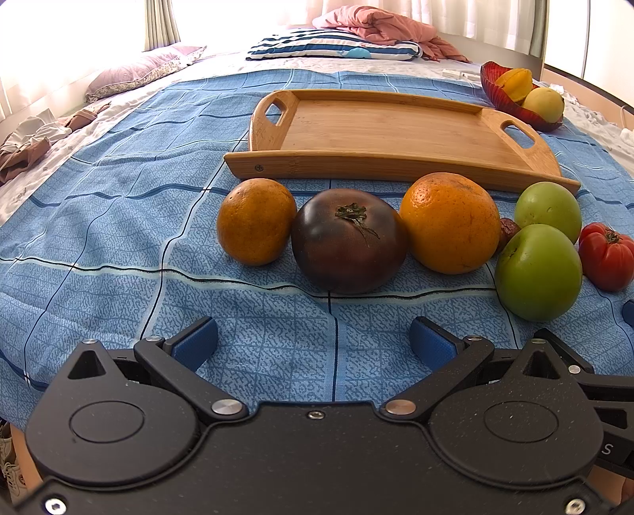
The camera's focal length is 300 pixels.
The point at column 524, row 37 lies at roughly 1.131m from the camera.
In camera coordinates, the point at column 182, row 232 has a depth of 0.210m.
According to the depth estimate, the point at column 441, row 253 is 0.158m from the camera.
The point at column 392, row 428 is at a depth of 0.053m.
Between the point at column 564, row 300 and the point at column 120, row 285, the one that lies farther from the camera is the point at column 120, row 285.
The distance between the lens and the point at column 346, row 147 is 0.302m.
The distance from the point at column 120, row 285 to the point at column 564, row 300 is 0.276m.
